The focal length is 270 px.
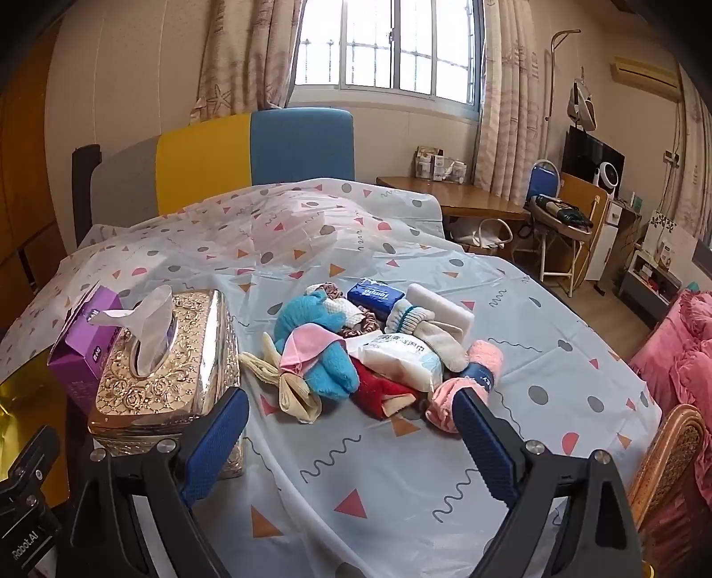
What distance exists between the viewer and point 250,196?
0.744 meters

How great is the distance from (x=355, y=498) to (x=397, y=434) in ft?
0.254

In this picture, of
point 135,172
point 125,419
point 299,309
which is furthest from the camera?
point 135,172

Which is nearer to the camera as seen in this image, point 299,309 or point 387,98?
point 299,309

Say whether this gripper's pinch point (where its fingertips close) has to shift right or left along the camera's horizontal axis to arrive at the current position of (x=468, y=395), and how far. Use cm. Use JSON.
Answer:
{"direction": "right", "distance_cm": 4.7}

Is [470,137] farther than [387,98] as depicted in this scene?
Yes

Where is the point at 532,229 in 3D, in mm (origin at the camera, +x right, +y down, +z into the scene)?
(1083, -482, 1305)

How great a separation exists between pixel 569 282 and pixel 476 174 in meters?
1.024

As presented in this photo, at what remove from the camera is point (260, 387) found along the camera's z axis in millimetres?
277

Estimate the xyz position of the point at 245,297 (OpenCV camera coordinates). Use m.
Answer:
(-0.165, -0.021, 0.414)

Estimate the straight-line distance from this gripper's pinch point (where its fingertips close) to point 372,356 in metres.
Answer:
0.150

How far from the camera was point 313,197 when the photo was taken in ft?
2.252

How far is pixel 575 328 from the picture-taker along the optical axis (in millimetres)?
371

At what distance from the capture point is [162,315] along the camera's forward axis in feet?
0.509

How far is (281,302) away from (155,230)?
631 mm

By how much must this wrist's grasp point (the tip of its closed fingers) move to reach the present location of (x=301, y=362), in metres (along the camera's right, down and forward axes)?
(-0.046, 0.013, 0.124)

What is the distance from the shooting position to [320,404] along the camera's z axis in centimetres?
25.6

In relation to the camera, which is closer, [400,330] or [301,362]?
[301,362]

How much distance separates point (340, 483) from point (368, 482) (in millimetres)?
24

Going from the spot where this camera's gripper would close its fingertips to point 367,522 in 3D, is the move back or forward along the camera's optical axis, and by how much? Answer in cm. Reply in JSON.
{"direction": "forward", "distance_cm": 4.4}

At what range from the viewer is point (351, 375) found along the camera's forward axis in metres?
0.232

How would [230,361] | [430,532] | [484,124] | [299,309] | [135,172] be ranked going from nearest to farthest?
[430,532]
[230,361]
[299,309]
[135,172]
[484,124]

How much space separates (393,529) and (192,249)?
27.59 inches

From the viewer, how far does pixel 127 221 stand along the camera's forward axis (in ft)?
2.491

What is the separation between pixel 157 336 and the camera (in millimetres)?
158

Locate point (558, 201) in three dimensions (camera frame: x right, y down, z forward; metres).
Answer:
(1.274, -0.665, 1.210)

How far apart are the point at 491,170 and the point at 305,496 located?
4.971 ft
